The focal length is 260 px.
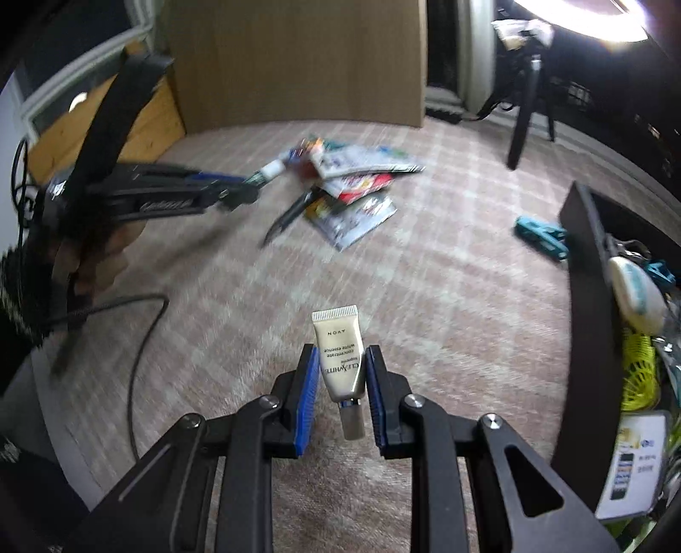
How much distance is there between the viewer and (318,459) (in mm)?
124

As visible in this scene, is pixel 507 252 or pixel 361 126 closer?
pixel 507 252

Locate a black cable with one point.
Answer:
[144, 342]

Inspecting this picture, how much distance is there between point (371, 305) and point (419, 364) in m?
0.051

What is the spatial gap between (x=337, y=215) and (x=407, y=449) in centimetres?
19.4

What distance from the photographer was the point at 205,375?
16.3cm

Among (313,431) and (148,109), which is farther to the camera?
(148,109)

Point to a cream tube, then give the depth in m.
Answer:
[341, 340], 0.121 m

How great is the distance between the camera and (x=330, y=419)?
0.451 feet

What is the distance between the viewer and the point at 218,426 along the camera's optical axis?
66 mm

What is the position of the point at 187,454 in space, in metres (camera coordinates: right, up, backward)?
(-0.041, -0.045, -0.049)

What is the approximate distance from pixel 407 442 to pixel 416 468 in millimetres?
11

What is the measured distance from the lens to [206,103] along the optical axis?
41.7cm

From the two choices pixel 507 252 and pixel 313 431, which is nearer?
pixel 313 431

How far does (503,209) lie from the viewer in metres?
0.208

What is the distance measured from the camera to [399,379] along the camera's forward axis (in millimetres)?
92

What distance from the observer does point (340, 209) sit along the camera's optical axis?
0.226 m

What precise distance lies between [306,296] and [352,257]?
0.047 meters

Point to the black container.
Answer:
(583, 298)

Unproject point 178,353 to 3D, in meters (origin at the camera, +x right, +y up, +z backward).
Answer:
(-0.132, -0.057, -0.176)
